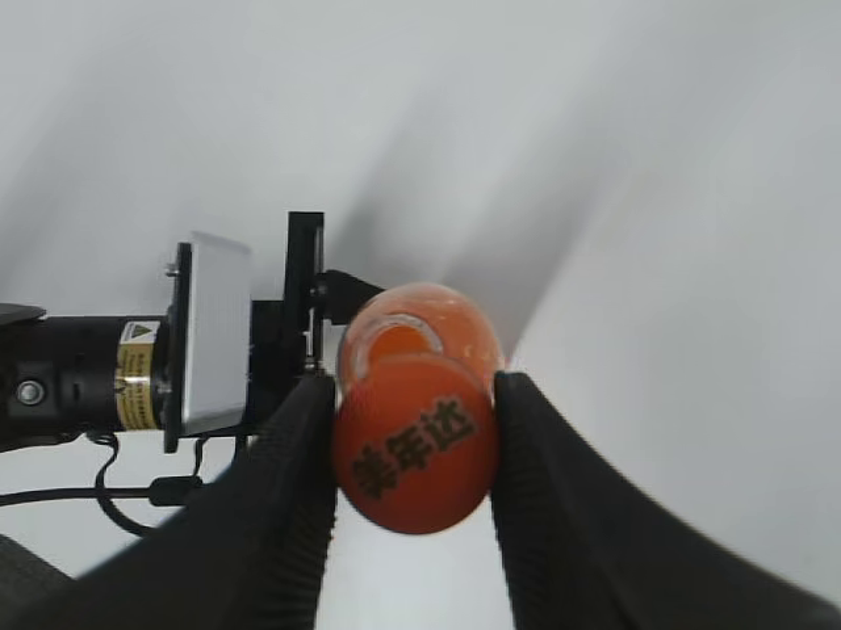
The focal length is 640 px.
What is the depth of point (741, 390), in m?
0.388
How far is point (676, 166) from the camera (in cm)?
40.8
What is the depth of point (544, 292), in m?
0.411
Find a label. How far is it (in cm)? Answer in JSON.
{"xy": [133, 377], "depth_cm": 29.1}
